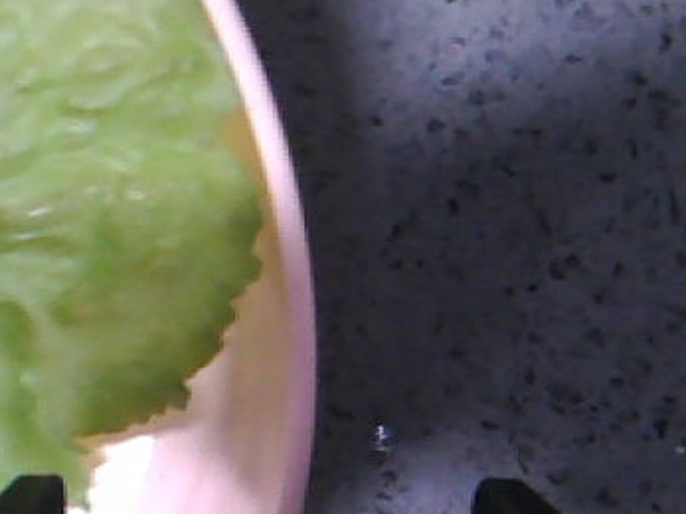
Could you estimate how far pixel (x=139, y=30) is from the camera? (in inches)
around 4.9 in
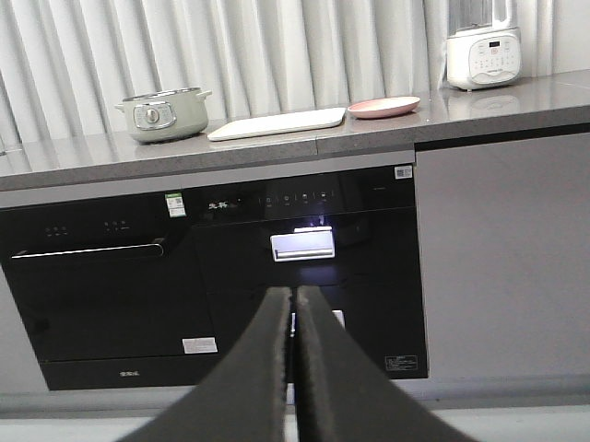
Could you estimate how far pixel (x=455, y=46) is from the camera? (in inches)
around 56.1 in
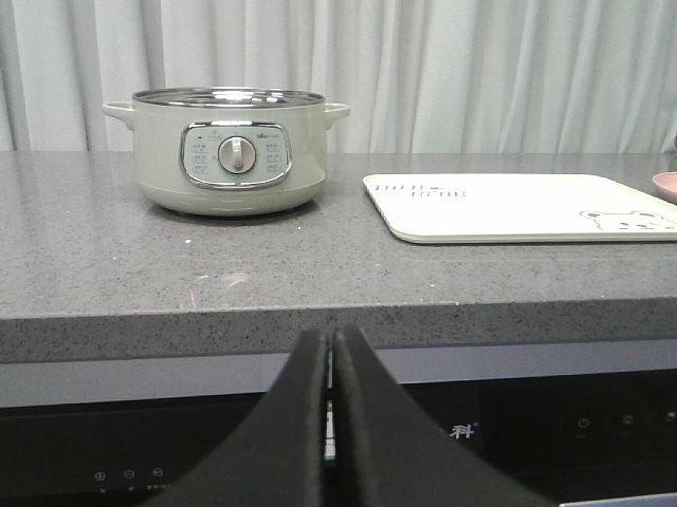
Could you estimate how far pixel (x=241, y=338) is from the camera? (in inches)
around 15.5 in
